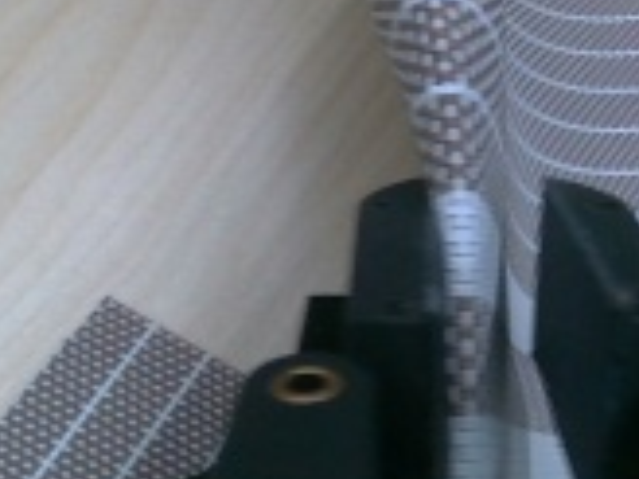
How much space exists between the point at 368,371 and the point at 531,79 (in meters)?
0.162

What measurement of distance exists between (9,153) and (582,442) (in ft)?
0.513

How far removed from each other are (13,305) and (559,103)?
0.138 m

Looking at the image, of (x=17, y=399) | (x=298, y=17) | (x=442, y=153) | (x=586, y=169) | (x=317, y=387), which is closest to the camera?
(x=317, y=387)

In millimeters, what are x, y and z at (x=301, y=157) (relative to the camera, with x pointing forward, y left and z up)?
(203, 4, 20)

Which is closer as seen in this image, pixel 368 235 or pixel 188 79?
pixel 368 235

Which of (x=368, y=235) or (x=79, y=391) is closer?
(x=368, y=235)

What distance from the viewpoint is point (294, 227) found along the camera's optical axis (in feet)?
0.635

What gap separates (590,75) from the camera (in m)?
0.221

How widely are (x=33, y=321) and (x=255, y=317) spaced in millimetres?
44

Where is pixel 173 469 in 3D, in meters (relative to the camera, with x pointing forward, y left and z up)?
(0.164, 0.027, -0.043)

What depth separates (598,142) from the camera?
0.210 metres

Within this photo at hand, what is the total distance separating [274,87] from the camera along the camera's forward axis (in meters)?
0.214

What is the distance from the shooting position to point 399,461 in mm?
78

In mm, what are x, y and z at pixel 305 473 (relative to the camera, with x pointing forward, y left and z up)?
(63, 1, -17)

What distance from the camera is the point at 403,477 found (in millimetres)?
78

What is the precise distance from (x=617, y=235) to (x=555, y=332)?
1.3 cm

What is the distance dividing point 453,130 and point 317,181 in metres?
0.100

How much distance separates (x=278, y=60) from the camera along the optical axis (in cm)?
21.8

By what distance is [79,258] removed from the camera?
187mm

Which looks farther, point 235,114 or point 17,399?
point 235,114

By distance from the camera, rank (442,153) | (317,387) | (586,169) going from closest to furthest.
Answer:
(317,387) → (442,153) → (586,169)

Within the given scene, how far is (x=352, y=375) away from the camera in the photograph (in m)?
0.073
